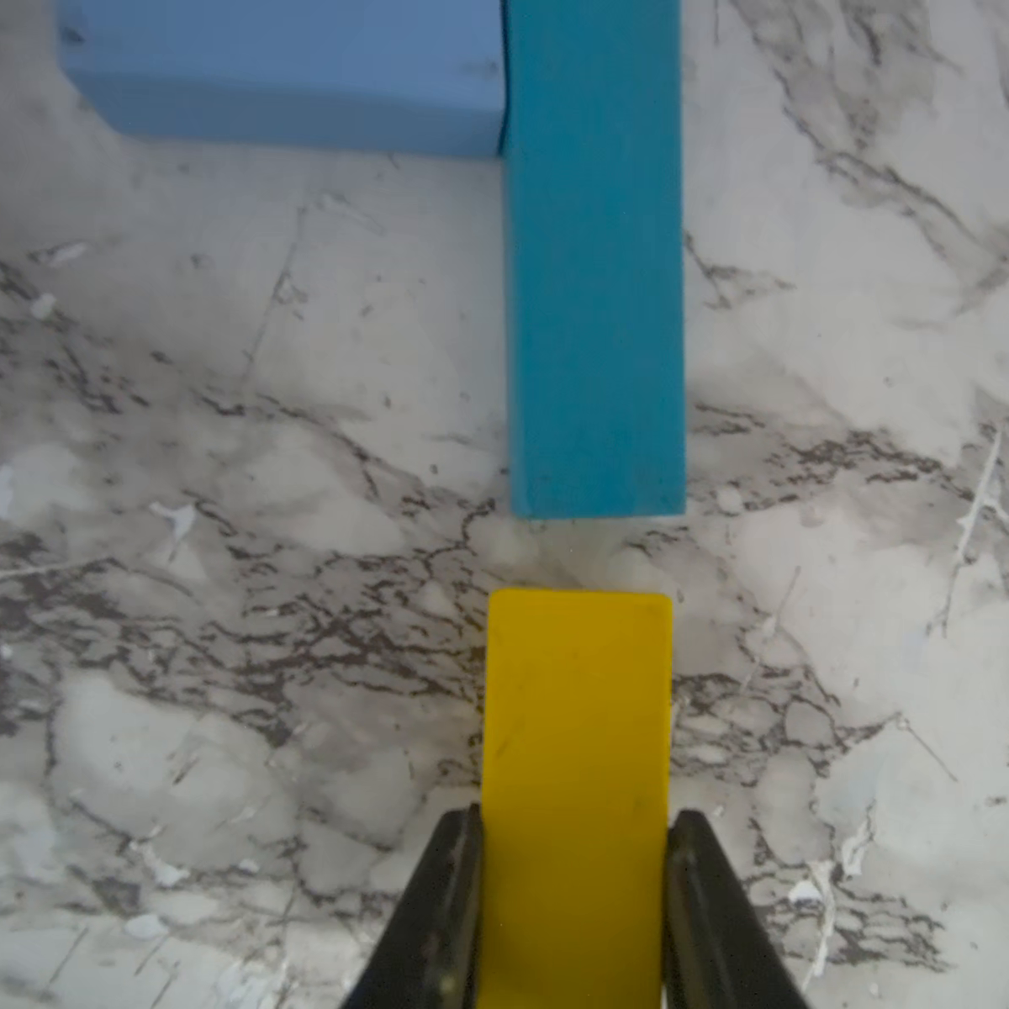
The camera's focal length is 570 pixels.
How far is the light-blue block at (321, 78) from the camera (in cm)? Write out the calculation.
True span ≈ 6.0 cm
Opposite edges: (70, 78), (504, 78)
Span in the image = 504 - 70 = 434 px
Depth = focal length · true span / span in the image = 570 · 6.0 / 434 = 7.9 cm
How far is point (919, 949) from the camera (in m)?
0.13
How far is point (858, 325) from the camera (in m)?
0.12
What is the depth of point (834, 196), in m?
0.12
